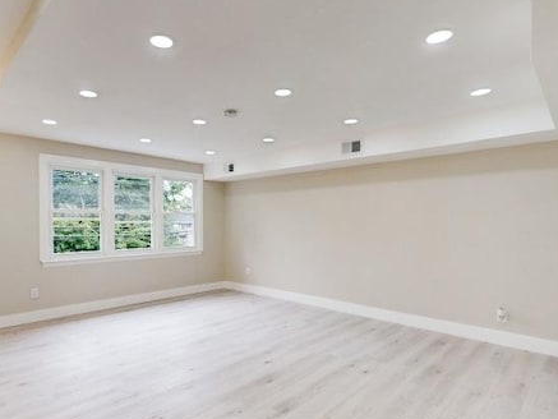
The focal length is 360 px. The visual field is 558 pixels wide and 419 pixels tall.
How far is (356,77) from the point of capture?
109 inches

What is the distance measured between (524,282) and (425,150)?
1.78 meters

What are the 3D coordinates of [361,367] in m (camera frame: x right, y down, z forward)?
(0.78, 1.48, 3.29)

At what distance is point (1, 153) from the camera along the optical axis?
4579 millimetres

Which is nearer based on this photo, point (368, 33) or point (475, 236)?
point (368, 33)

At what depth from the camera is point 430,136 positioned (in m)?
3.95

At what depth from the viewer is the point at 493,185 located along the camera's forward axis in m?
4.03

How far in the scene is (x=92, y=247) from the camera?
17.9 feet

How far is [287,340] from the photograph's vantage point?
4.02m

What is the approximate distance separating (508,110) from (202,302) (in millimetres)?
4923

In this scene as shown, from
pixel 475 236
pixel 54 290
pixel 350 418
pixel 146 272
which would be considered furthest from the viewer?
pixel 146 272

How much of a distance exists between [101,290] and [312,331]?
10.8 ft

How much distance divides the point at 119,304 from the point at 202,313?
56.9 inches

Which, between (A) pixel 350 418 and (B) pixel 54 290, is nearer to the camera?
(A) pixel 350 418

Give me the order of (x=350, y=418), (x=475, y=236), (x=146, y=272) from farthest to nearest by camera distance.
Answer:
1. (x=146, y=272)
2. (x=475, y=236)
3. (x=350, y=418)

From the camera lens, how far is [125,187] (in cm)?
586

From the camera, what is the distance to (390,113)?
12.1 ft

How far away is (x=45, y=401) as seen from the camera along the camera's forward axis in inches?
104

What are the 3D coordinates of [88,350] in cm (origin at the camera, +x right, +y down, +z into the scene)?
(-196, 146, 368)

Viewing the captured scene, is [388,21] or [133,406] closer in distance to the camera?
[388,21]

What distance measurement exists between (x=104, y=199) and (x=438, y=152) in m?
4.77

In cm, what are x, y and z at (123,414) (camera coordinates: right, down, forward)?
(-108, 143, 247)

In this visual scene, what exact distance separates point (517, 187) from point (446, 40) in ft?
8.02
